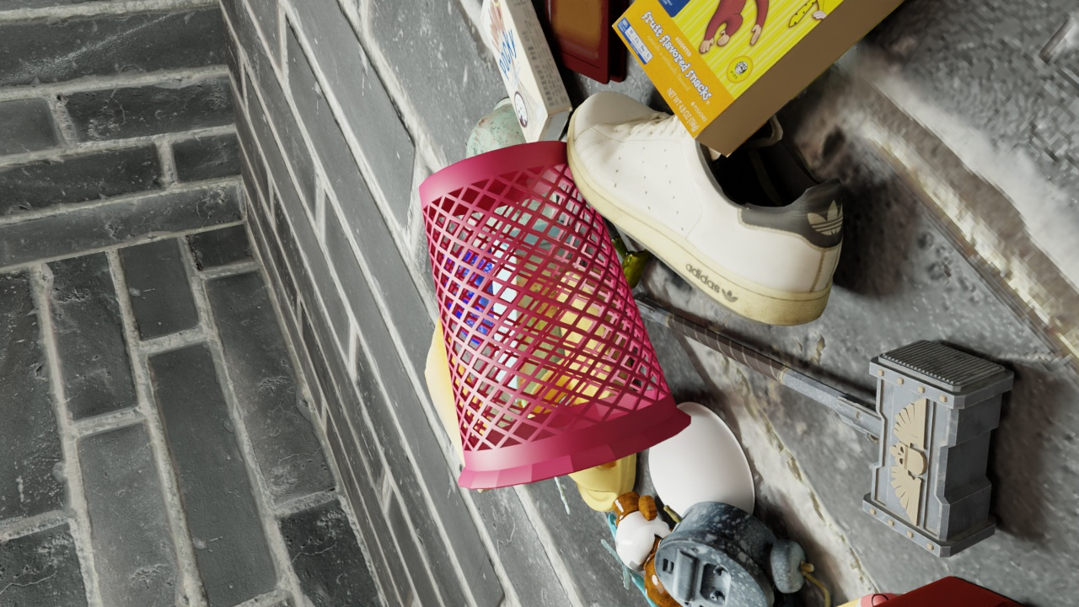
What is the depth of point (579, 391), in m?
0.695
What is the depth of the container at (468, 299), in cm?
90.5
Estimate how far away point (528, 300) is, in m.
0.740
